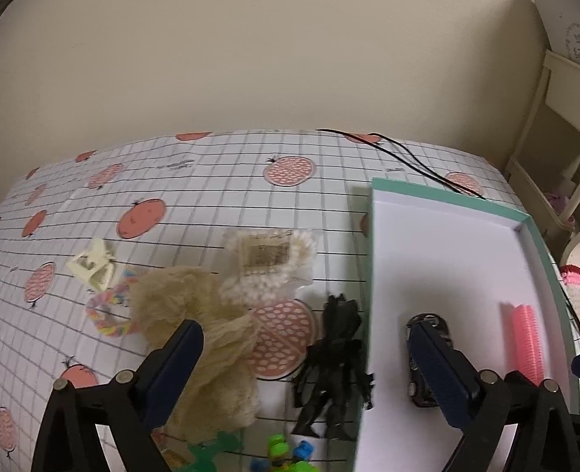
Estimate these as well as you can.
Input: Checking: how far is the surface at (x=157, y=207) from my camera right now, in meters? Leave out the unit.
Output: 0.287
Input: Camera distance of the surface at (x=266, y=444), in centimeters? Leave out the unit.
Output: 12.9
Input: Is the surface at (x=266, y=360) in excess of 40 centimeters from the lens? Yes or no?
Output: no
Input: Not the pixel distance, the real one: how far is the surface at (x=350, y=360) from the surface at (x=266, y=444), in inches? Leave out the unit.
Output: 3.2
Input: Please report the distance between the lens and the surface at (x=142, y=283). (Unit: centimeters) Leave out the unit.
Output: 15.2
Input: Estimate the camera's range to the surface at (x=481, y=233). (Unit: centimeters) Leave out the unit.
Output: 24.2
